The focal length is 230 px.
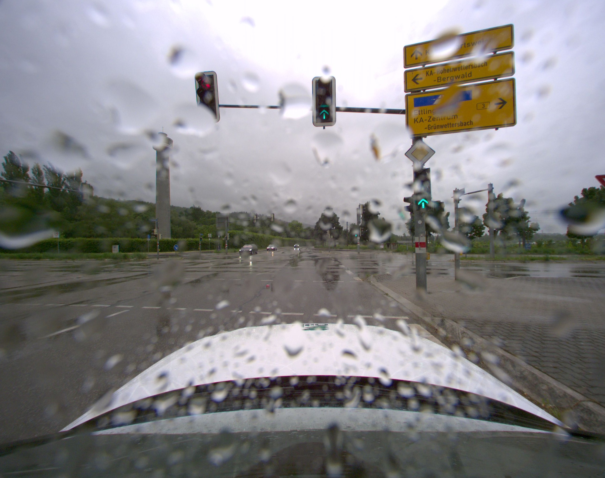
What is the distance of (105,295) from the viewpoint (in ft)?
22.8

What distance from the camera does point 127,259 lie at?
24.4m

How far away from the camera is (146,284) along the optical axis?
28.4ft

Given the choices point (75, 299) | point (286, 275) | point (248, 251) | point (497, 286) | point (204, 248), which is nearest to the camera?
point (75, 299)

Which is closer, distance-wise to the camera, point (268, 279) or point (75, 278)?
point (268, 279)

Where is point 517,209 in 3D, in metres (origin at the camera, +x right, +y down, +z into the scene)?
(30.70, -4.09, 32.96)

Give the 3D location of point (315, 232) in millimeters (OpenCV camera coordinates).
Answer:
(2353, -1484, 63704)

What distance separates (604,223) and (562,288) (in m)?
41.9

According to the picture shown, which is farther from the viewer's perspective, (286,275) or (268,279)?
(286,275)

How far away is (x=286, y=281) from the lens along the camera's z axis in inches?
346

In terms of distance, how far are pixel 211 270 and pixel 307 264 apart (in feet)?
19.7

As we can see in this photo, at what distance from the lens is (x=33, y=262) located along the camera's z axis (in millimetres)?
26285

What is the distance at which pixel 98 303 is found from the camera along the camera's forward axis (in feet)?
19.3

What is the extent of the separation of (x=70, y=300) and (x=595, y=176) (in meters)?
14.3

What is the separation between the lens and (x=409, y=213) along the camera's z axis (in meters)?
6.78

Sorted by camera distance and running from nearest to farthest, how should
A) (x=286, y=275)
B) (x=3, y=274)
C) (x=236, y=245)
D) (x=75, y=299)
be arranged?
(x=75, y=299) → (x=286, y=275) → (x=3, y=274) → (x=236, y=245)

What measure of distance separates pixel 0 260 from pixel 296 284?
39373 mm

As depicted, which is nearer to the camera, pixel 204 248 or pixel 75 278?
pixel 75 278

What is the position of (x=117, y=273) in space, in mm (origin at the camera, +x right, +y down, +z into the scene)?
(-10396, 1926, 12407)

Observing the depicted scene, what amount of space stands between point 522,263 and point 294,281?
16.0m

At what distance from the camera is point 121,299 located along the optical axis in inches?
251

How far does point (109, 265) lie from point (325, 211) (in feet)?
131

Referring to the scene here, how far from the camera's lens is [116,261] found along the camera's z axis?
79.5ft
